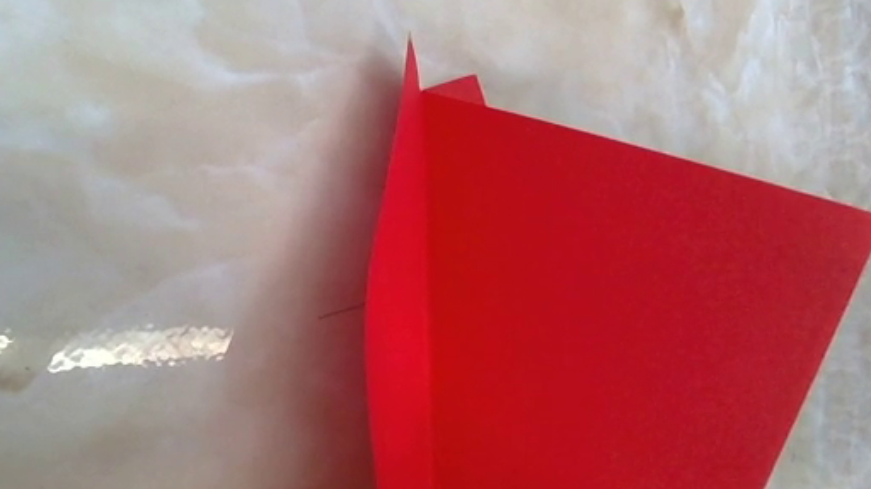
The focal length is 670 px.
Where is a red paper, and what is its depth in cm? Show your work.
Location: (602, 316)
Endpoints: (369, 297), (783, 444)
Apparent span = sqrt((783 - 369)^2 + (444 - 297)^2) = 439 px
Real span: about 6.5 cm
Distance from the camera = focal length * real span / apparent span = 670 * 6.5 / 439 = 9.9 cm
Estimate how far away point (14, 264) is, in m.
0.080
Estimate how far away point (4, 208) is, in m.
0.079
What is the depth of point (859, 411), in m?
0.337
